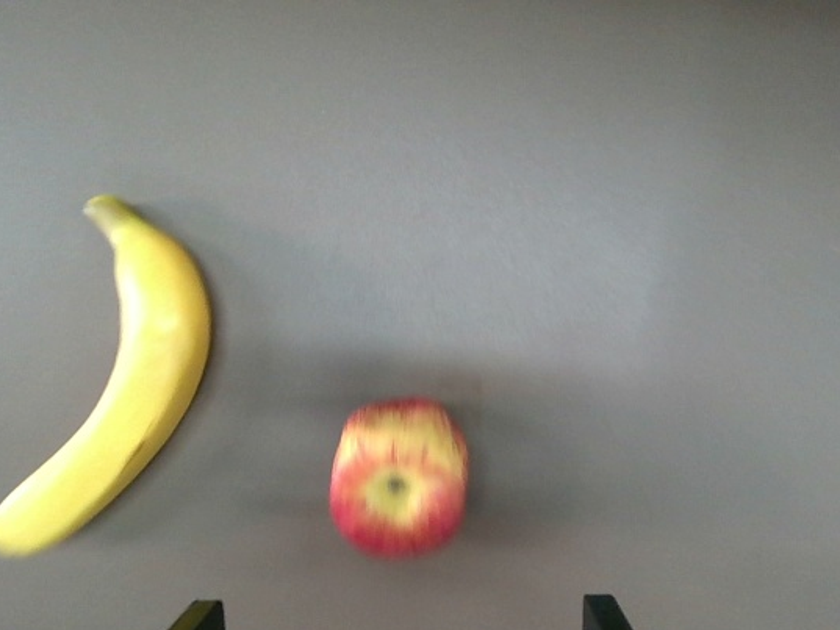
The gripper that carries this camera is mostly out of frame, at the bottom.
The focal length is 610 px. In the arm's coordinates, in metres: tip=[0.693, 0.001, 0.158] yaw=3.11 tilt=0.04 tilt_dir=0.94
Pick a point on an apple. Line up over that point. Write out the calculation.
Apple: pixel (401, 461)
Spot straight below the gripper: (430, 481)
Offset right in the picture: about -0.013 m
Offset up in the picture: about 0.010 m
Picture right, in the arm's axes = (cos(yaw), sin(yaw)) = (cos(3.11), sin(3.11)) = (-1.000, 0.032)
Picture up, in the arm's axes = (-sin(yaw), cos(yaw)) = (-0.032, -1.000)
Move = offset right * picture right + offset up * picture up = -0.013 * (-1.000, 0.032) + 0.010 * (-0.032, -1.000) = (0.013, -0.010) m
Goal = tip + move = (0.693, 0.001) + (0.013, -0.010) = (0.706, -0.009) m
Distance to move = sqrt(0.013^2 + (-0.010)^2) = 0.016 m
Lined up already (within 0.02 m)? 0.016 < 0.02, so yes
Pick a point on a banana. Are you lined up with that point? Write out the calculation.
Banana: pixel (165, 340)
Spot straight below the gripper: (430, 481)
Offset right in the picture: about -0.129 m
Offset up in the picture: about 0.069 m
Picture right, in the arm's axes = (cos(yaw), sin(yaw)) = (cos(3.11), sin(3.11)) = (-1.000, 0.032)
Picture up, in the arm's axes = (-sin(yaw), cos(yaw)) = (-0.032, -1.000)
Move = offset right * picture right + offset up * picture up = -0.129 * (-1.000, 0.032) + 0.069 * (-0.032, -1.000) = (0.127, -0.073) m
Goal = tip + move = (0.693, 0.001) + (0.127, -0.073) = (0.820, -0.072) m
Distance to move = sqrt(0.127^2 + (-0.073)^2) = 0.146 m
Lined up (within 0.02 m)? 0.146 >= 0.02, so no
